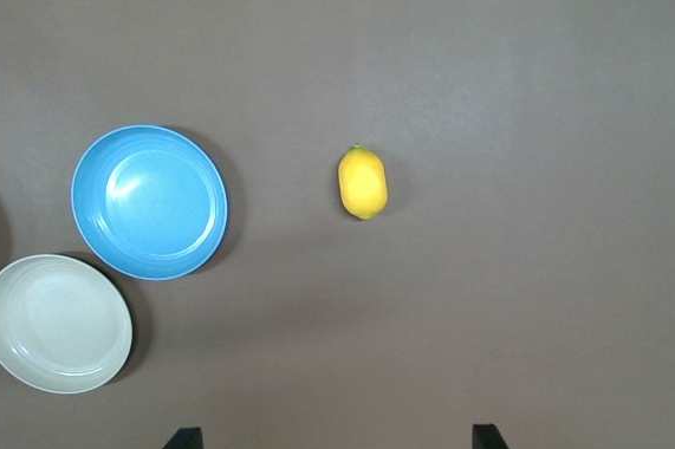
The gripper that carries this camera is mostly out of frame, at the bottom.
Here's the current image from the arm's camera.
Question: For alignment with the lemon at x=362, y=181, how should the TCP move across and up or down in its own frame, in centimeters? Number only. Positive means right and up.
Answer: (0.6, 11.5)

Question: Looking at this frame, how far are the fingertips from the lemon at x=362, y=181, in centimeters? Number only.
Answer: 41.6

